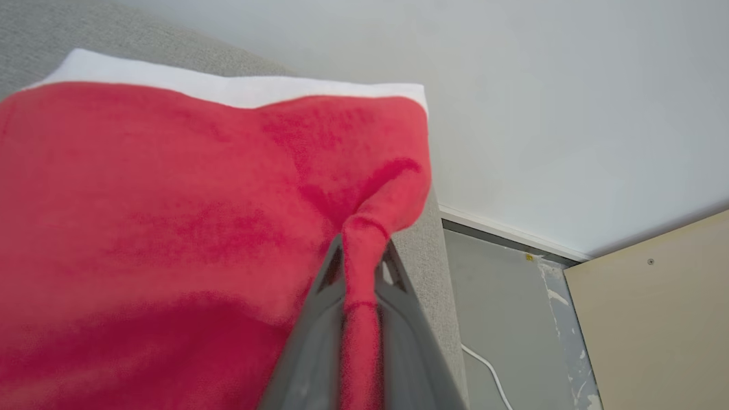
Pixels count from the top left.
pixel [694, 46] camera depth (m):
0.379
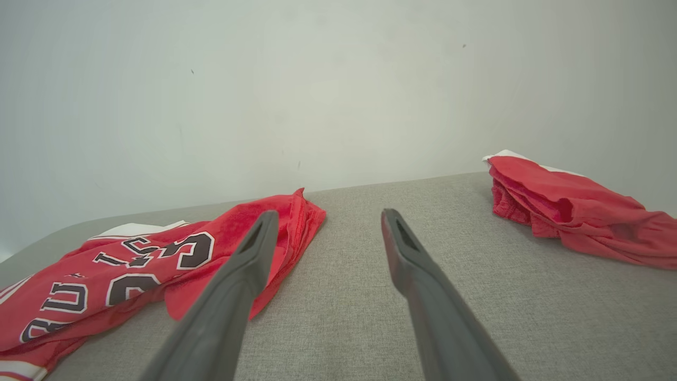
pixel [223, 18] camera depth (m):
0.511
